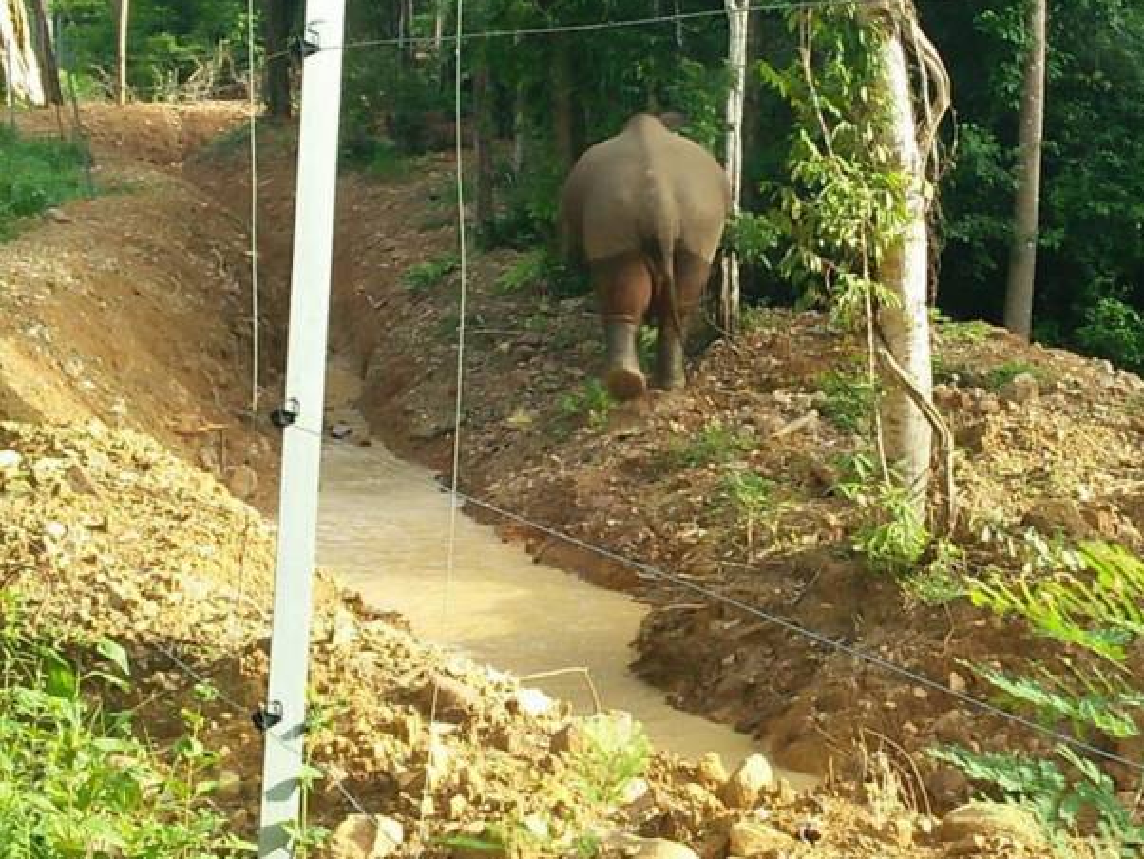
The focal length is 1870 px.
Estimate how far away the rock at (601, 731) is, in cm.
521.9
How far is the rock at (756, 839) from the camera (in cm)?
437.9
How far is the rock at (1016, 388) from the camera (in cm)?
1114.1
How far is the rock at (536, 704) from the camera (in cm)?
598.4
